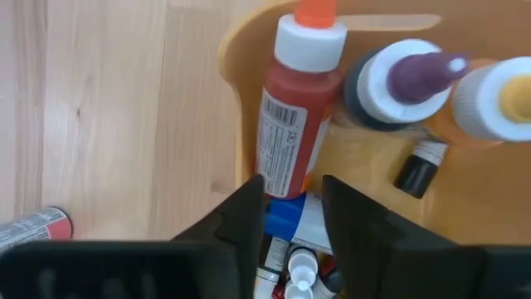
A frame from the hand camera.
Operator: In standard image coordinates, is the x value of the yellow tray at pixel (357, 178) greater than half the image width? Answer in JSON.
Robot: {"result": "yes"}
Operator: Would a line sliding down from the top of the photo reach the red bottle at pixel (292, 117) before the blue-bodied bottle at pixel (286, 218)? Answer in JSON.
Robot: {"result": "yes"}
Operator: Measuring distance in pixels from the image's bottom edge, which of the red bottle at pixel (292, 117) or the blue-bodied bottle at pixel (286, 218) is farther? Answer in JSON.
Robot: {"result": "the red bottle"}
